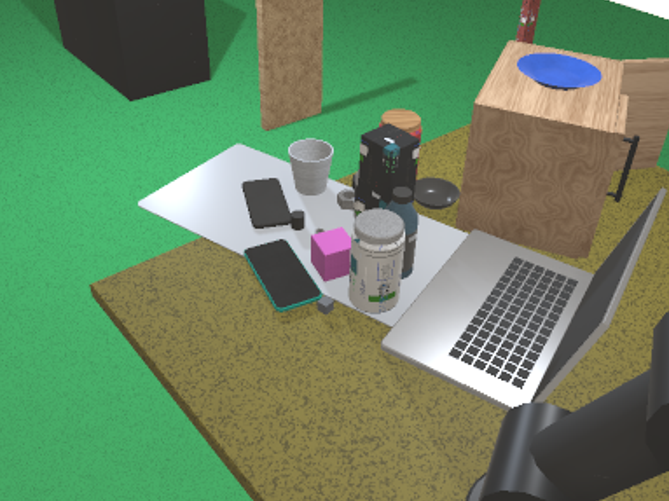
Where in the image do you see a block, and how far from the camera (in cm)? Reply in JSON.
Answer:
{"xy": [331, 253], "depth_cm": 105.3}

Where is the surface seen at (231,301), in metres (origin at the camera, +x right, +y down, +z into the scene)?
(-0.155, 0.075, 1.053)

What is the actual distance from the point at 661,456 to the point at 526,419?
17.9 centimetres

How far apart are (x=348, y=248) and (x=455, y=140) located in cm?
52.4

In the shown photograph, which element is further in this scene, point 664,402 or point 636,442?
point 636,442

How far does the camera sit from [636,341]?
39.17 inches

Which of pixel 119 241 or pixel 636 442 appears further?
pixel 119 241

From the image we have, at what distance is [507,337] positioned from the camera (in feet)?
3.217

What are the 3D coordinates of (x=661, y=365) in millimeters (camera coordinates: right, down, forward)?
(268, 94, 539)

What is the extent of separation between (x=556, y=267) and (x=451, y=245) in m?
0.182

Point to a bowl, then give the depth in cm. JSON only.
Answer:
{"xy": [435, 192], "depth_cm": 128.6}

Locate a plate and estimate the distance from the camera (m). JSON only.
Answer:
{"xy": [559, 70], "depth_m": 1.155}

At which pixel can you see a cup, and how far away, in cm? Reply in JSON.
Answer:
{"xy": [310, 171], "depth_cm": 123.0}

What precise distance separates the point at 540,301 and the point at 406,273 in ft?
0.713

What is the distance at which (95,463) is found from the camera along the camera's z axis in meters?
1.887

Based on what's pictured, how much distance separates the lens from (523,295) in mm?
1051

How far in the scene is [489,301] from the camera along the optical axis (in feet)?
3.413

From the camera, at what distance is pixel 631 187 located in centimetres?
132.6

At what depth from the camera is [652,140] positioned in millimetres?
1337

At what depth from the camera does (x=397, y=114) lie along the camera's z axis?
1239mm
